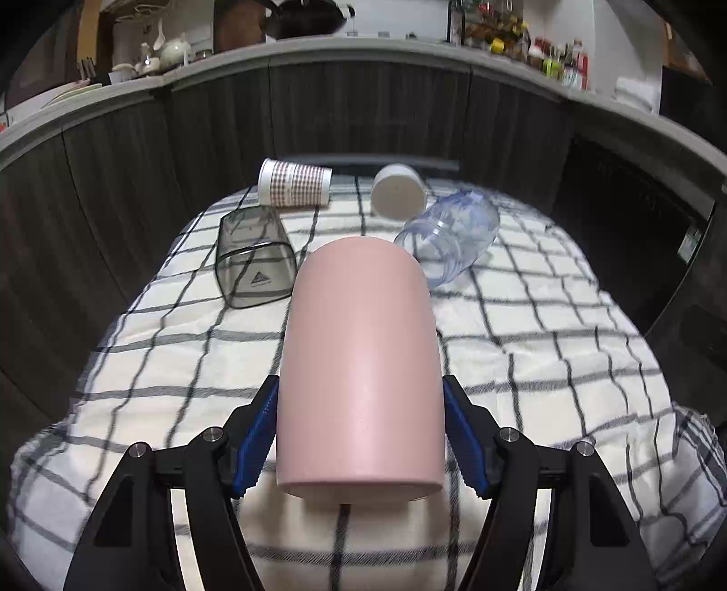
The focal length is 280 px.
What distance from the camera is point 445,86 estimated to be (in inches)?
23.63

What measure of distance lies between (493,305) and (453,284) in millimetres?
44

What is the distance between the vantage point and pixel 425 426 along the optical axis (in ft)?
0.270

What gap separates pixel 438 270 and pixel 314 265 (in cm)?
12.7

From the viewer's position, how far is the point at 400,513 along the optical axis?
11.9 cm

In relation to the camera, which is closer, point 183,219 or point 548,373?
point 548,373

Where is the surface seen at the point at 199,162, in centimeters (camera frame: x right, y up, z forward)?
(-54.3, 49.6, 73.7)

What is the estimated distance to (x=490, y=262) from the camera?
285 millimetres

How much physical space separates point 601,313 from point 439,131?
28.80 inches

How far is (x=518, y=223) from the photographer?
1.194 ft

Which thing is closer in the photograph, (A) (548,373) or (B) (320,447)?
(B) (320,447)

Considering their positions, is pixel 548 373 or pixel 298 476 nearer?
pixel 298 476

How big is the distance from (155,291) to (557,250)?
1.662 ft

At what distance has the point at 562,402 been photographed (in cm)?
16.1

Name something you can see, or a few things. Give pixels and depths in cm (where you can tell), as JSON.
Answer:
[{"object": "pink cup", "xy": [359, 368], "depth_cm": 8.8}, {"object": "patterned paper cup", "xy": [296, 184], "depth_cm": 33.1}, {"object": "white cup", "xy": [398, 191], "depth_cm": 30.4}, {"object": "checked cloth", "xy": [545, 327], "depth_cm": 21.5}, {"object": "clear blue-tinted cup", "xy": [450, 236]}, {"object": "smoky square cup", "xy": [255, 254]}]

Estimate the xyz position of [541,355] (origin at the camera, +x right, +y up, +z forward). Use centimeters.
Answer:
(15.0, -3.8, 19.4)

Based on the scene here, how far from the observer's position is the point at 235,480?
2.32 inches

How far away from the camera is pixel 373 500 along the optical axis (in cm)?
8.9
